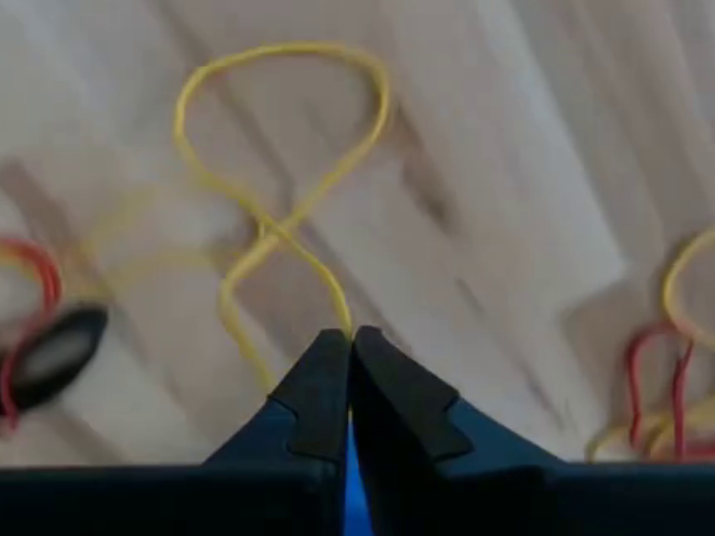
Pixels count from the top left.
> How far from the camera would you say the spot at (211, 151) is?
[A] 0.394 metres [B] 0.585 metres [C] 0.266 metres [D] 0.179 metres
[D]
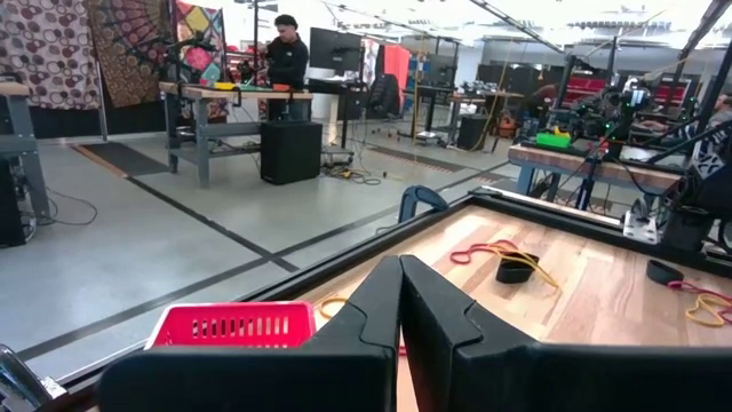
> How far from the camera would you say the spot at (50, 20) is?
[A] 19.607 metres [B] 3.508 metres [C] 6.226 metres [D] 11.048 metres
[B]
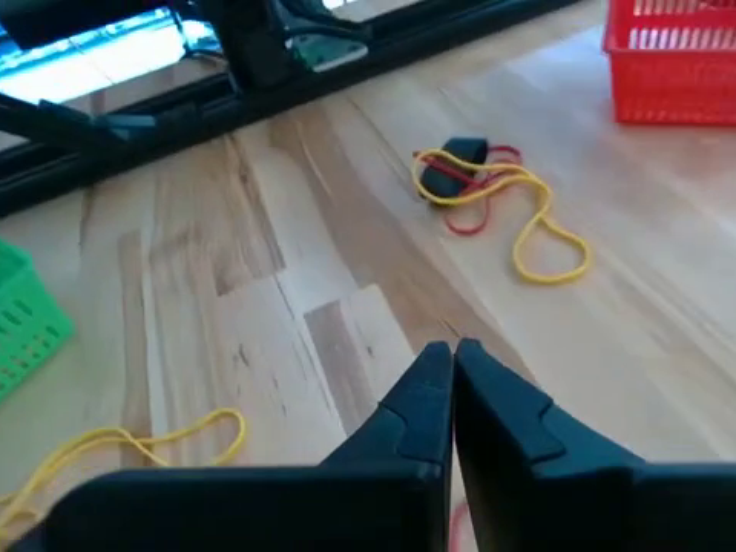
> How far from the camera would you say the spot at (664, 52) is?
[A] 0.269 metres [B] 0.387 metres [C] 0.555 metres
[A]
